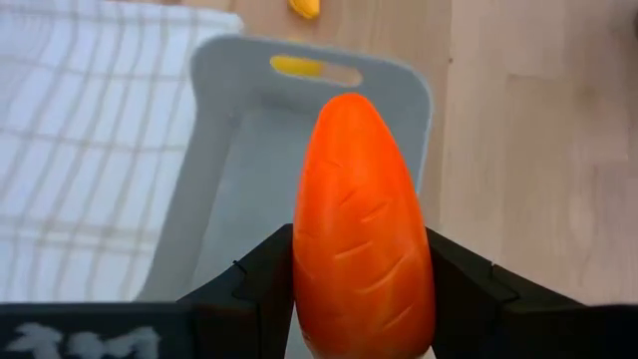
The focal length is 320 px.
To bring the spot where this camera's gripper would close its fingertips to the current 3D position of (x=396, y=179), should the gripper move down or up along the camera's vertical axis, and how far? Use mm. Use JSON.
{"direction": "up", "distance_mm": 19}

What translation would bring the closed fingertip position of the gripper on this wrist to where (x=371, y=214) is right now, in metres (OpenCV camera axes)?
(0.002, -0.010, -0.028)

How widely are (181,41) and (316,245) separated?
262 millimetres

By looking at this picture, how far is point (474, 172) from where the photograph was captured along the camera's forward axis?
0.827ft

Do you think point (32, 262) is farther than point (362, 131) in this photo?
Yes

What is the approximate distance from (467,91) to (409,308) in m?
0.24

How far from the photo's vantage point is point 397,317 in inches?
3.10

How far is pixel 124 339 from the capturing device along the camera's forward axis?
35mm

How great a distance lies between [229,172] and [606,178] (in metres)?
0.29

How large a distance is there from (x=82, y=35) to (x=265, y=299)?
0.33 meters

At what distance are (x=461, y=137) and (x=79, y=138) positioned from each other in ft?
1.01

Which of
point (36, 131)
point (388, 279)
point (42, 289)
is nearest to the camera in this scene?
point (388, 279)

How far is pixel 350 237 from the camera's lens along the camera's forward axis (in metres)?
0.08

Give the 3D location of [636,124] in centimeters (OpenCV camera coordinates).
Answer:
(25.3, -4.4, 25.5)

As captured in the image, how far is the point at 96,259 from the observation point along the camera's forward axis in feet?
0.74

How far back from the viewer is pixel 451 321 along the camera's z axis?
74 millimetres

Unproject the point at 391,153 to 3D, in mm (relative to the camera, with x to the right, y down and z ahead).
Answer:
(20, -7, 89)

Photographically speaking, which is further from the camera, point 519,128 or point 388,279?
point 519,128

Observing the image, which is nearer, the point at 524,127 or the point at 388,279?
the point at 388,279

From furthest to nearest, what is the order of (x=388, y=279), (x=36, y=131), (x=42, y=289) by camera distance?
1. (x=36, y=131)
2. (x=42, y=289)
3. (x=388, y=279)

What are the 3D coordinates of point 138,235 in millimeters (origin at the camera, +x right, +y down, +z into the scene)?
(-132, 41, 231)

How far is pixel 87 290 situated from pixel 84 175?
8.8cm

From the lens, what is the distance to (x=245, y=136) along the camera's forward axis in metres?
0.26

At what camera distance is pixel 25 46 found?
10.93 inches

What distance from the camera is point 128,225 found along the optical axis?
9.24 inches

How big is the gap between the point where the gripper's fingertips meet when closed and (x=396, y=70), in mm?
116

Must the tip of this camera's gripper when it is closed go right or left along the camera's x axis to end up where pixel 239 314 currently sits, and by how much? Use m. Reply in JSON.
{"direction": "left", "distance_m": 0.023}
